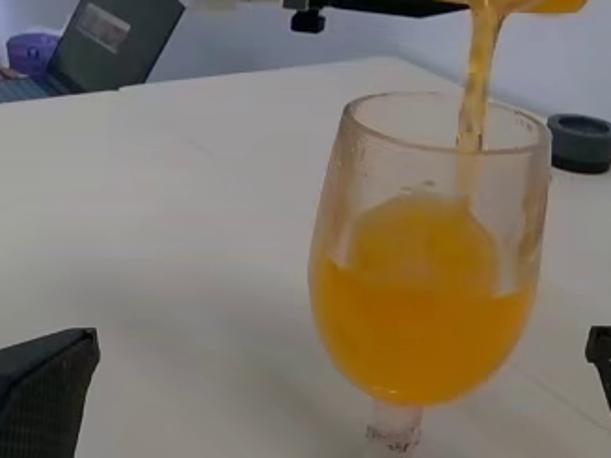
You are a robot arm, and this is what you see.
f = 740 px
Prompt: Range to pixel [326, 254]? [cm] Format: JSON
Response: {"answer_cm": 21.0}

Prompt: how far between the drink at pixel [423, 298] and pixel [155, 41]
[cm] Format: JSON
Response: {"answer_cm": 80.7}

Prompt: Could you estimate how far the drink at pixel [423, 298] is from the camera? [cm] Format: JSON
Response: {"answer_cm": 19.5}

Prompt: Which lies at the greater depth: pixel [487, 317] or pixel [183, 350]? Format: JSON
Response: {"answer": "pixel [183, 350]"}

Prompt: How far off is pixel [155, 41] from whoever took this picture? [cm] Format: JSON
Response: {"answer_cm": 92.9}

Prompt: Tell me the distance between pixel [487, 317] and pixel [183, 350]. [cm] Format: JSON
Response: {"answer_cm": 20.3}

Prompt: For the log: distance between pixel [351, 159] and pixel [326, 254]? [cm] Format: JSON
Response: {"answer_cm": 2.8}

